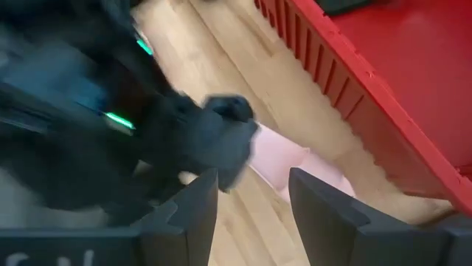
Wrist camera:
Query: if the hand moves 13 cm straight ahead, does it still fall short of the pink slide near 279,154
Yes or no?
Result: Yes
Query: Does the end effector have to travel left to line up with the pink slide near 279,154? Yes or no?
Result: No
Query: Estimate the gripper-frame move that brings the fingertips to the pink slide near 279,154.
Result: 7.0 cm to the right, 13.4 cm down, 30.3 cm forward
